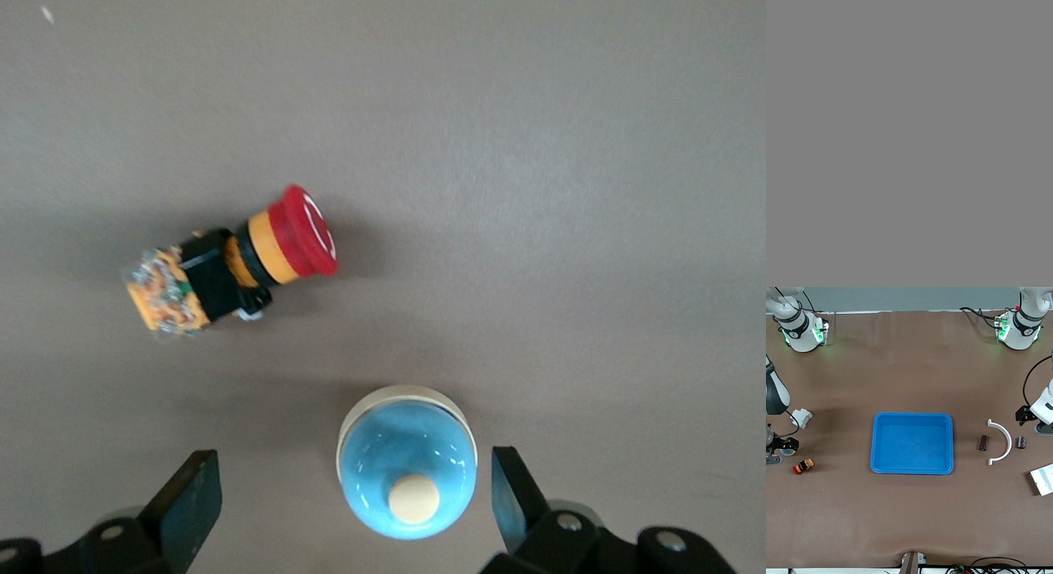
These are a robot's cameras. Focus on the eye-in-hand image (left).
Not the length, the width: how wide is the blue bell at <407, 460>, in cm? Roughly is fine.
6 centimeters.

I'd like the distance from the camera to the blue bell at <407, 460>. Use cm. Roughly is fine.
18 centimeters.

